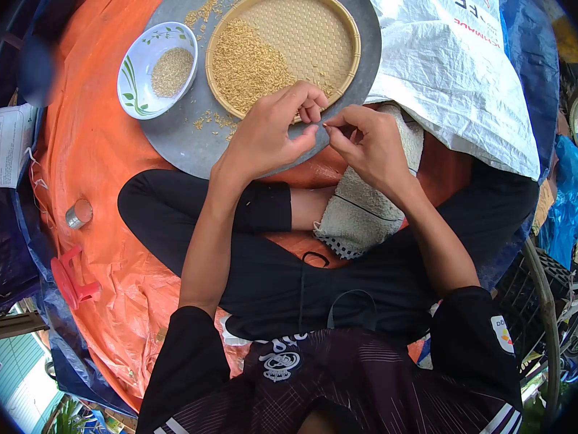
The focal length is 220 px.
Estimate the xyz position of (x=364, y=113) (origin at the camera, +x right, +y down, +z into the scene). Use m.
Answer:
(0.085, -0.115, 0.220)

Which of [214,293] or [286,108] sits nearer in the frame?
[286,108]

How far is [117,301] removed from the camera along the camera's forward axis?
1.865 feet

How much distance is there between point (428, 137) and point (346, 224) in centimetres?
25.8

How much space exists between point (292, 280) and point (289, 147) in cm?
22.8

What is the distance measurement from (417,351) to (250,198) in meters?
0.524

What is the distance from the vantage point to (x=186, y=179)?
0.374 meters

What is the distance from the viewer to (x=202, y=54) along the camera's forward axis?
0.325m

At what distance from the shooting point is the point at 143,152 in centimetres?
38.8

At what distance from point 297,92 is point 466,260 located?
32.2 cm

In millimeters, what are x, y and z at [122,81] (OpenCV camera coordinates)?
(-339, -271, 290)

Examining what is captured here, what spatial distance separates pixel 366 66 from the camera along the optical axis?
0.261 meters

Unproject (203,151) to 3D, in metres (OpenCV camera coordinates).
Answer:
(-0.162, -0.124, 0.388)

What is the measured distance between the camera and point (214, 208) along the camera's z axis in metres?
0.256

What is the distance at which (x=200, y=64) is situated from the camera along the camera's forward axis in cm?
33.4

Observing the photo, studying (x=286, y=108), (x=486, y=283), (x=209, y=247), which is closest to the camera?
(x=286, y=108)

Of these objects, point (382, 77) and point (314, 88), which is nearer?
point (314, 88)

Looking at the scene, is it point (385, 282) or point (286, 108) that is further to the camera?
point (385, 282)

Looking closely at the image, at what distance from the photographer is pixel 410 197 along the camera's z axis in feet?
0.777

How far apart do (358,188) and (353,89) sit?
0.161 m

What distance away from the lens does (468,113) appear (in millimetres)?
228

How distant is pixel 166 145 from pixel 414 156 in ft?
1.521

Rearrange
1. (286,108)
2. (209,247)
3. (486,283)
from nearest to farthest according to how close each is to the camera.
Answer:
(286,108) → (209,247) → (486,283)
